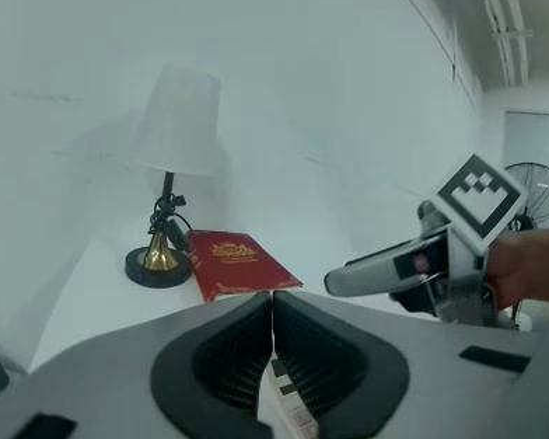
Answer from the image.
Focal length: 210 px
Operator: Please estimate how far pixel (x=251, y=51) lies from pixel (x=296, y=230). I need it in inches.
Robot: 21.8
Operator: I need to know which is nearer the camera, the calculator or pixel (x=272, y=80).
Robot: not in this picture
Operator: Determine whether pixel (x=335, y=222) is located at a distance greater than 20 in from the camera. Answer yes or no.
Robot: yes
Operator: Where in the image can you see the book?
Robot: (x=235, y=264)
